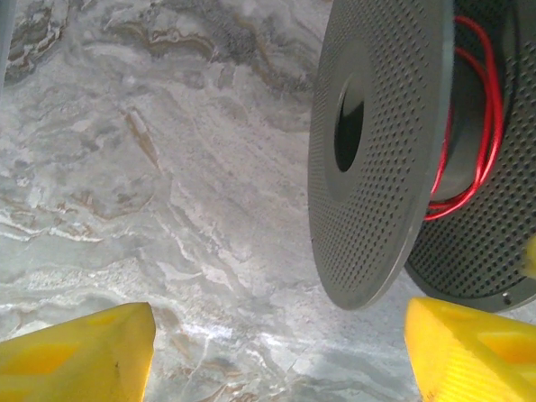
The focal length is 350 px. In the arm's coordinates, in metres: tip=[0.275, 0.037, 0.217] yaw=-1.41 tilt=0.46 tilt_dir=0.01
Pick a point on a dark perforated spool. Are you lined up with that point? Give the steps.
Dark perforated spool: pixel (394, 195)
Spot straight below the gripper: (259, 229)
Offset right in the picture ≈ 0.046 m
Offset up in the picture ≈ 0.031 m
Picture right, in the arm's axes = (cos(yaw), sin(yaw)) = (cos(-1.41), sin(-1.41)) = (0.160, -0.987)
Picture up, in the arm's axes = (-sin(yaw), cos(yaw)) = (0.987, 0.160)
Move = offset right × picture right + offset up × picture up = 0.046 × (0.160, -0.987) + 0.031 × (0.987, 0.160) = (0.038, -0.040) m
Goal = tip + move = (0.275, 0.037) + (0.038, -0.040) = (0.313, -0.003) m
Distance to move = √(0.038² + (-0.040)²) = 0.055 m
Lined up (within 0.02 m)? 0.055 ≥ 0.02, so no
